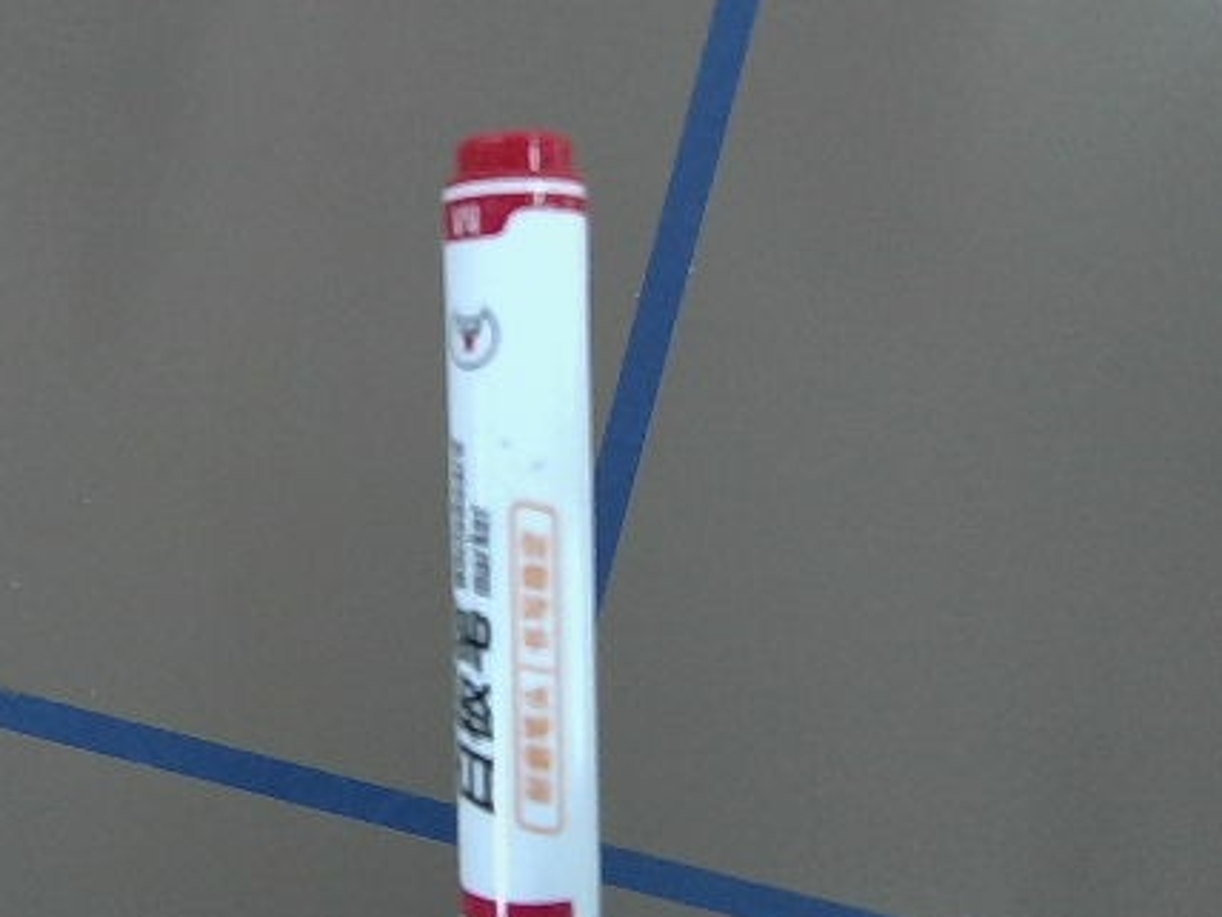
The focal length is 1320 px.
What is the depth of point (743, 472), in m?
0.328
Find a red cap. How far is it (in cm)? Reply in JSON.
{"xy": [501, 152], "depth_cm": 12.4}
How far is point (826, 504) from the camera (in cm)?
32.8
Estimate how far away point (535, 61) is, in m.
0.324
